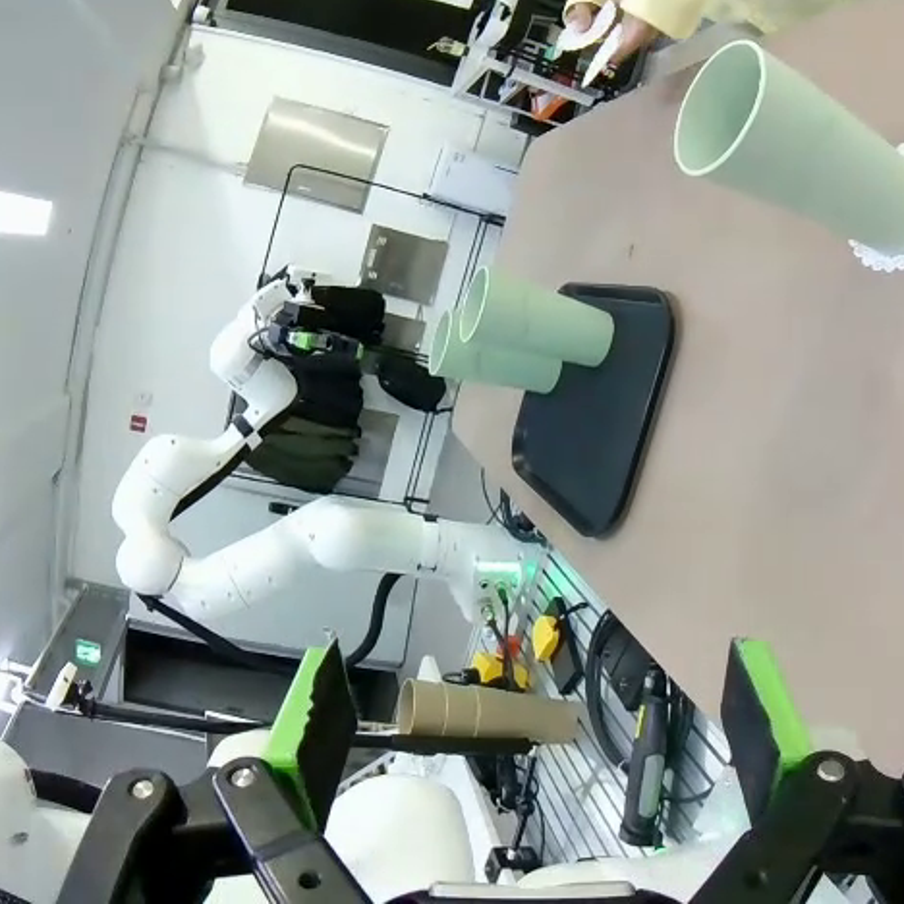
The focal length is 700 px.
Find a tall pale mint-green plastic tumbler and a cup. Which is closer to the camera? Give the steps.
Tall pale mint-green plastic tumbler: pixel (758, 130), depth ≈ 31.6 cm
Cup: pixel (508, 313), depth ≈ 71.7 cm
Comparison: 31.6 < 71.7
Answer: tall pale mint-green plastic tumbler
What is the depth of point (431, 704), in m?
0.898
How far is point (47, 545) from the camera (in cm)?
399.5
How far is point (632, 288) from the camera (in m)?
0.721
